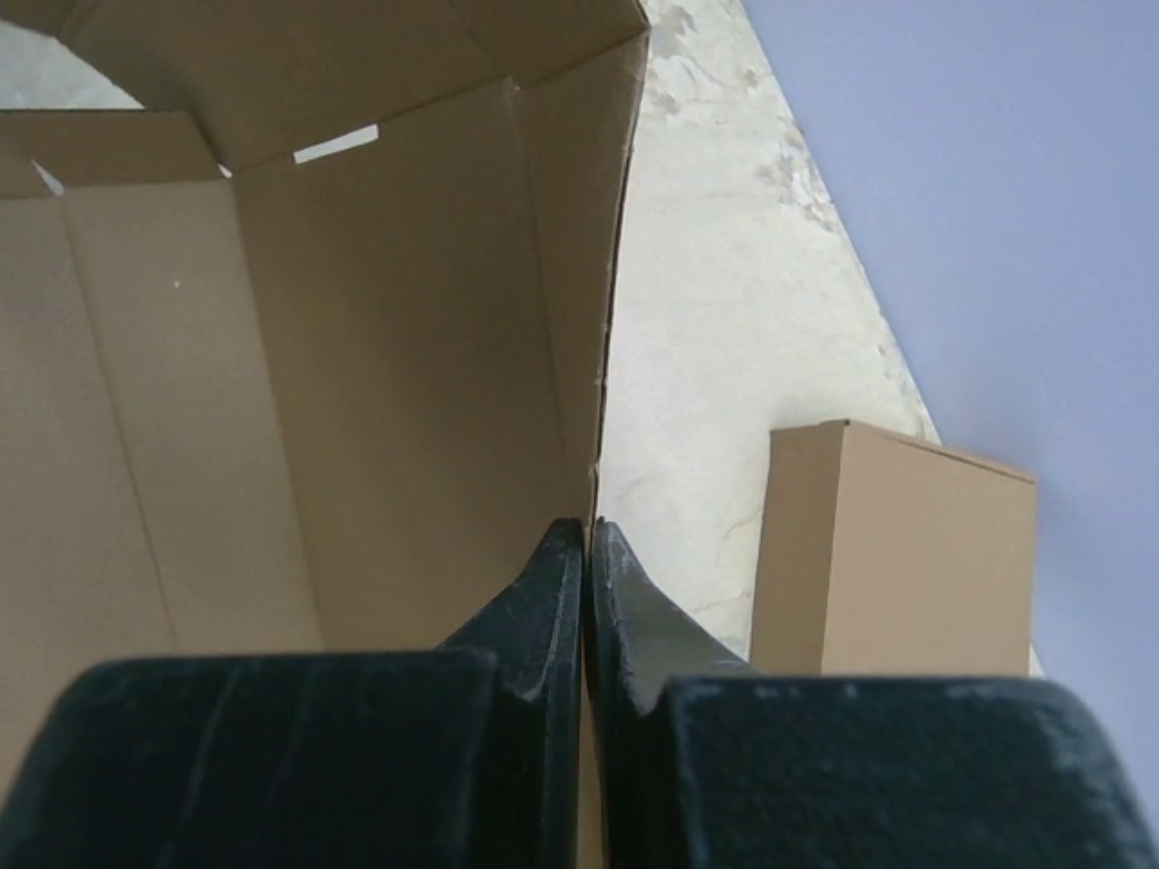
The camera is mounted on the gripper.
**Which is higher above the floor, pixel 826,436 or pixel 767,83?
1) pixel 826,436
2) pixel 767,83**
1) pixel 826,436

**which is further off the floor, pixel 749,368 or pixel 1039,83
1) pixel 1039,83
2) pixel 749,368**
1) pixel 1039,83

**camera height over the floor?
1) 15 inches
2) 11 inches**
1) 15 inches

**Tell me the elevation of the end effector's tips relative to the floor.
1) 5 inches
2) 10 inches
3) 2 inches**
2) 10 inches

